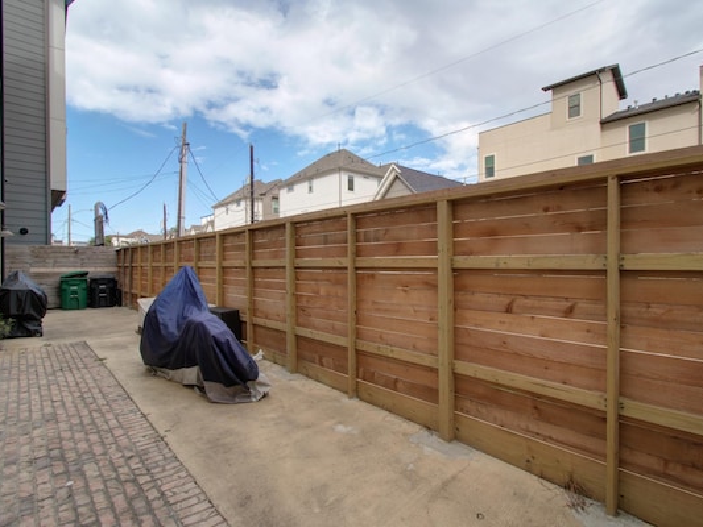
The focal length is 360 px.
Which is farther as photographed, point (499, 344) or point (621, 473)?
point (499, 344)

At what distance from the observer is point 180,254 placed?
776 centimetres

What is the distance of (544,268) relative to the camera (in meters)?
2.38

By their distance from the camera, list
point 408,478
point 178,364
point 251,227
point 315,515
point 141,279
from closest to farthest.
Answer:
1. point 315,515
2. point 408,478
3. point 178,364
4. point 251,227
5. point 141,279

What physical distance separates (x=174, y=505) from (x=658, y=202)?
3.24m

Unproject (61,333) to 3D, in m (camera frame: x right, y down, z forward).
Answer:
(-6.01, 1.46, 7.29)

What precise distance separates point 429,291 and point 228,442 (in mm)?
2071

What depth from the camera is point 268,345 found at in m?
5.30

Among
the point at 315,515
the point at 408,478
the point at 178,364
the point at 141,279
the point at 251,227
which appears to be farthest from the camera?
the point at 141,279

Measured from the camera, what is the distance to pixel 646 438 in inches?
81.3

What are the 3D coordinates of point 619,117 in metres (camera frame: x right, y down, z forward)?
(10.55, -5.75, 14.46)

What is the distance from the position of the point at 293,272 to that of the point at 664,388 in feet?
12.0

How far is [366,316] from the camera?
374cm

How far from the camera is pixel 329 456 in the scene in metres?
2.70

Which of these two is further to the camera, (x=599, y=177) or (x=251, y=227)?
(x=251, y=227)

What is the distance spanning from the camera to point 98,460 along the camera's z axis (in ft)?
8.40

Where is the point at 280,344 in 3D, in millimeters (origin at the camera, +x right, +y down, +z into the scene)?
(-1009, 1143, 5047)

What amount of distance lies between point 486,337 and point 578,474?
0.98 meters

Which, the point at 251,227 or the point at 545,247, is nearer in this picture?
the point at 545,247

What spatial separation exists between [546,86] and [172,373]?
1798 cm

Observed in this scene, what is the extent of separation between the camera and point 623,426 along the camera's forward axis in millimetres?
2138

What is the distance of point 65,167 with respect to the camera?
1177 centimetres

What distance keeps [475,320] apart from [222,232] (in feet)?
15.5
